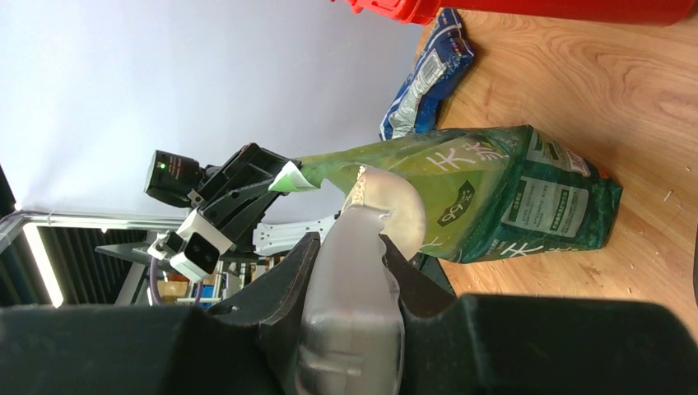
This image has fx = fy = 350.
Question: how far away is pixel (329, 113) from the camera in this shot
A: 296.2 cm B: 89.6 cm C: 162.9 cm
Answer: B

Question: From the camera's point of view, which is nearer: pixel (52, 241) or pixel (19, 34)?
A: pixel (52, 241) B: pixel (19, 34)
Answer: B

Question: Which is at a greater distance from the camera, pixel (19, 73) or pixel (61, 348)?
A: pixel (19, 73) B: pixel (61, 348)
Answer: A

